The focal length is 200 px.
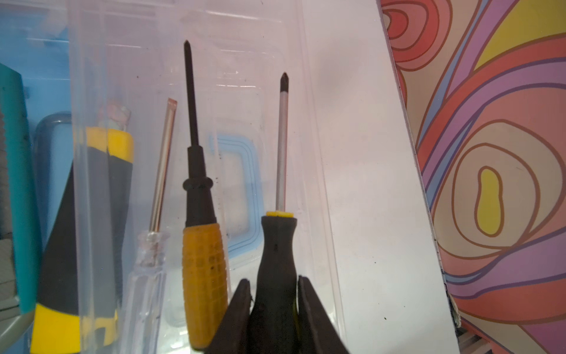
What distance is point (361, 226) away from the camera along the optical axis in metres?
0.28

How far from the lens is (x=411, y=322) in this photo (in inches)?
11.09

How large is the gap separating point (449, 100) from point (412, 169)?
12.0cm

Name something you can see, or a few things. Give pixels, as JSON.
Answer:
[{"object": "black-handled screwdriver", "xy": [277, 245]}]

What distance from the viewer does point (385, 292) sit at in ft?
0.90

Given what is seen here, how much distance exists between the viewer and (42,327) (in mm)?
109

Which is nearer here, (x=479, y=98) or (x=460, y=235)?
(x=479, y=98)

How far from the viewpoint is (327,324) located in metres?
0.07

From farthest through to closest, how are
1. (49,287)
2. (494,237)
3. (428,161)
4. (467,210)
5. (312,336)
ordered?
(428,161), (467,210), (494,237), (49,287), (312,336)

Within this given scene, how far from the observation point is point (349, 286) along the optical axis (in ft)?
0.86

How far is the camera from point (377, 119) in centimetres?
30.6

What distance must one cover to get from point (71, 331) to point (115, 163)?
0.09 metres

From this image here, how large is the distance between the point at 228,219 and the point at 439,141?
370 millimetres

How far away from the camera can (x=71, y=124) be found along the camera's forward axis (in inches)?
7.77

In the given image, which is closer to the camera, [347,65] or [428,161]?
[347,65]

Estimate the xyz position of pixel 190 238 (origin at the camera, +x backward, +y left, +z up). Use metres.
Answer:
(-0.103, 0.042, -0.030)

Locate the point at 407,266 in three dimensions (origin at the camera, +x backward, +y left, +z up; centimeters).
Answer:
(-29.0, -20.0, -12.4)

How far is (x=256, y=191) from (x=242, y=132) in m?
0.07
